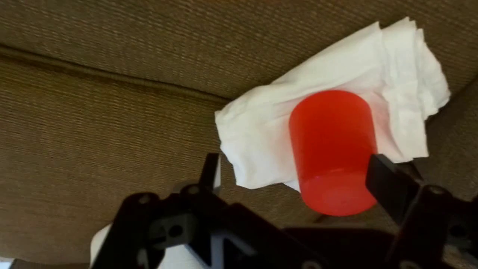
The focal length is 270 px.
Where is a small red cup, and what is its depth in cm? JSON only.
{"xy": [331, 123], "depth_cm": 21.5}
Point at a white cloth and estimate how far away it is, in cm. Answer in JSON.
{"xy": [381, 64], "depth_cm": 21.9}
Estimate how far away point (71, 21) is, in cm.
22.3
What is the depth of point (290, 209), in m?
0.42
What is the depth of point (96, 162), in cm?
32.7
